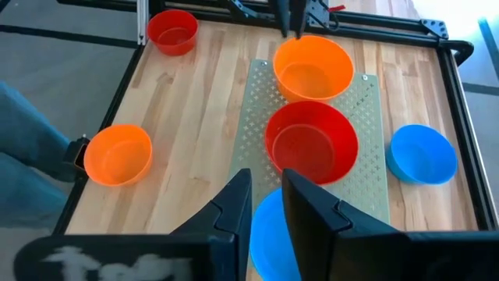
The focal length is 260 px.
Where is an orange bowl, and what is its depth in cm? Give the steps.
Pixel: (118, 153)
Opposite edges: (117, 125), (117, 186)
Size in pixels = 186 − 125 = 61 px
Physical size ≈ 11.4 cm
Distance = focal length × physical size ÷ size in pixels = 260 × 11.4 ÷ 61 = 48.6 cm
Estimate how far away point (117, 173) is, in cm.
48.0
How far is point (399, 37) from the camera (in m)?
0.636
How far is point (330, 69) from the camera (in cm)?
40.8
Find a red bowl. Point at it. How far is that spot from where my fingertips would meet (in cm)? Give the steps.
Where the fingertips would meet: at (272, 183), depth ≈ 10.9 cm
Red bowl: at (310, 136), depth ≈ 36.4 cm
Forward = object depth − fingertip depth = 36.4 − 10.9 = 25.5 cm
Right of the fingertips ≈ 7.9 cm
Down from the fingertips ≈ -2.3 cm
Total distance = √(forward² + right² + down²) = √(25.5² + 7.9² + (-2.3)²) = 26.8 cm
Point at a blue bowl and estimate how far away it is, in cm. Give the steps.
Pixel: (422, 158)
Opposite edges: (420, 182), (423, 126)
Size in pixels = √((423 − 420)² + (182 − 126)²) = 56 px
Physical size ≈ 11.1 cm
Distance = focal length × physical size ÷ size in pixels = 260 × 11.1 ÷ 56 = 51.5 cm
